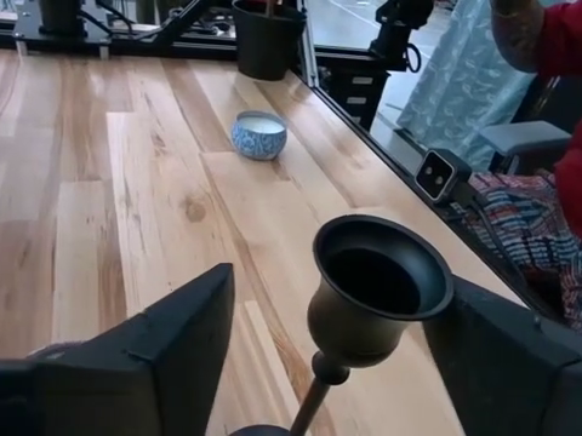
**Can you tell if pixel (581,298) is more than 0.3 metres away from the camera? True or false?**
true

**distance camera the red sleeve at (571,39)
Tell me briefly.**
The estimated depth of the red sleeve at (571,39) from the camera is 0.704 metres.

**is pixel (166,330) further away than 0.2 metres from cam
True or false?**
false

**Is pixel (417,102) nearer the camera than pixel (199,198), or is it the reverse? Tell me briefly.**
Between pixel (417,102) and pixel (199,198), the one more in the foreground is pixel (199,198).

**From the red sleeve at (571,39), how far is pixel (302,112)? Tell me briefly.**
The estimated distance from pixel (302,112) to the red sleeve at (571,39) is 0.528 metres.

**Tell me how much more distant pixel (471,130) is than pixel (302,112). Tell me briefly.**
Seen from the camera, pixel (471,130) lies further off than pixel (302,112) by about 1.859 metres.

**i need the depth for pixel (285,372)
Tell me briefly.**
The depth of pixel (285,372) is 0.251 metres.

